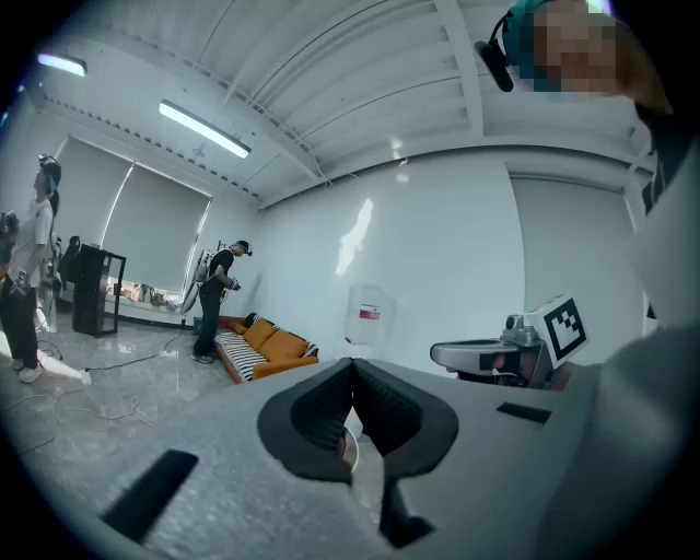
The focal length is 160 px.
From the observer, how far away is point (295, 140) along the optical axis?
5.306 feet

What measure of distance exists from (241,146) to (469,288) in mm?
2572

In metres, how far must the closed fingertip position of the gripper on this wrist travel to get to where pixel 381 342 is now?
1.260

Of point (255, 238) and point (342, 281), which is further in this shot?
point (255, 238)

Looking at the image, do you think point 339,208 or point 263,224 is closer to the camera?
point 339,208

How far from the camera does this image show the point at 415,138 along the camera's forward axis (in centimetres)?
134.6

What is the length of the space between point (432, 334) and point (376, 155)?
6.184 feet

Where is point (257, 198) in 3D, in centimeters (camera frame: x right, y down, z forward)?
(-202.6, -171.6, 312.1)

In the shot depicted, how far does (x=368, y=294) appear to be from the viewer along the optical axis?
119.2cm

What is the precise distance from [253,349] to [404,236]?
80.10 inches

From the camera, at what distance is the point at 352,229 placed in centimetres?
175.8

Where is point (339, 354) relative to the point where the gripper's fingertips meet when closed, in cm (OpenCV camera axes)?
(-8.7, 51.0, 101.2)

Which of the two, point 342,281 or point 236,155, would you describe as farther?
point 236,155

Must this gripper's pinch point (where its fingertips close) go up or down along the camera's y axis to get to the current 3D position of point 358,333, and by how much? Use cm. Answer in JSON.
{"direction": "down", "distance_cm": 35.5}

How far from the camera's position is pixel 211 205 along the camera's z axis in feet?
8.089

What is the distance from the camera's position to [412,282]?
128.2 cm

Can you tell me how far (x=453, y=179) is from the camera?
1.249 m

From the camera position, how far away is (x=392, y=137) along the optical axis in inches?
55.37

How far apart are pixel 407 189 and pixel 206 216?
342.8cm

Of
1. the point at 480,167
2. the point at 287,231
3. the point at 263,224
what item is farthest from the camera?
the point at 263,224

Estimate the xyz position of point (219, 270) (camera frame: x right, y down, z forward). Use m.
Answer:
(-1.634, -0.079, 1.737)

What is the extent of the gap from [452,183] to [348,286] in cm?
139.5

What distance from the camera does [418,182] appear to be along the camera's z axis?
1.447 meters

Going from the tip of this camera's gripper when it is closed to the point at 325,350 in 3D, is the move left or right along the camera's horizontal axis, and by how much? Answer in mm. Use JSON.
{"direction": "left", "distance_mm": 264}

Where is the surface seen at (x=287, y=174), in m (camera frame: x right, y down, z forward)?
(-1.009, -1.636, 2.283)

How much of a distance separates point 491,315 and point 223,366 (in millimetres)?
2804

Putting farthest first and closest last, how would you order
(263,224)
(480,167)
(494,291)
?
(263,224) → (480,167) → (494,291)
